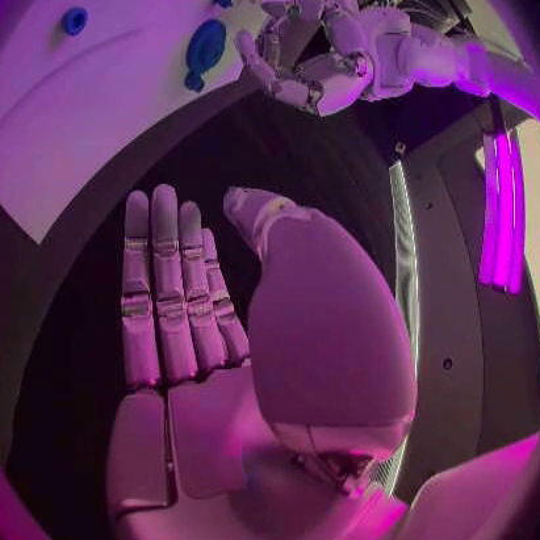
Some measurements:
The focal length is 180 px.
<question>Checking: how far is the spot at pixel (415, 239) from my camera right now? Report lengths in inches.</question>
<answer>about 67.9 in</answer>
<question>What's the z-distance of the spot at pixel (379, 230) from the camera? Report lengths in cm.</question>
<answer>about 159.7 cm</answer>
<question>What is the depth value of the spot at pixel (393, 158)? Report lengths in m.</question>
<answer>about 2.266 m</answer>
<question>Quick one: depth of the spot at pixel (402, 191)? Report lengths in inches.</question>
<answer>about 82.6 in</answer>
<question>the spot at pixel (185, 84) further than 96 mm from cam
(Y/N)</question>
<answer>Y</answer>
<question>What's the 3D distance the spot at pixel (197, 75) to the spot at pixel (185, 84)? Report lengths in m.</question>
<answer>about 0.019 m</answer>
